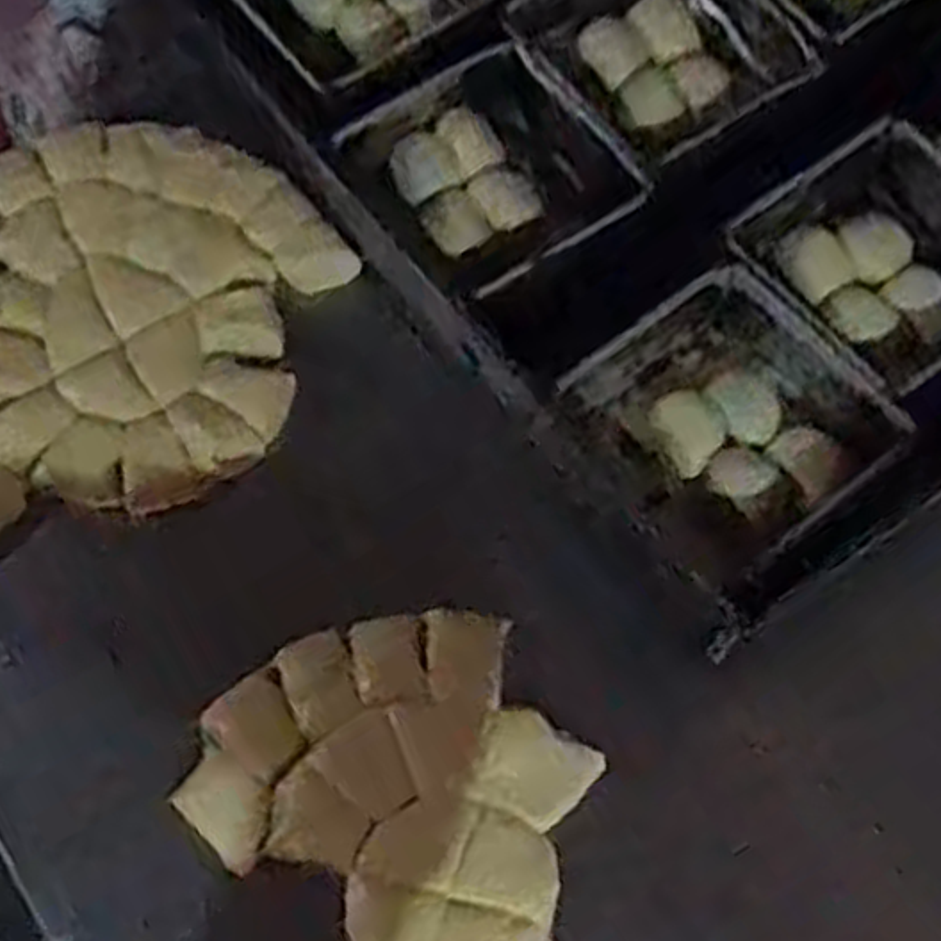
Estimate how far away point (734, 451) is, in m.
0.548
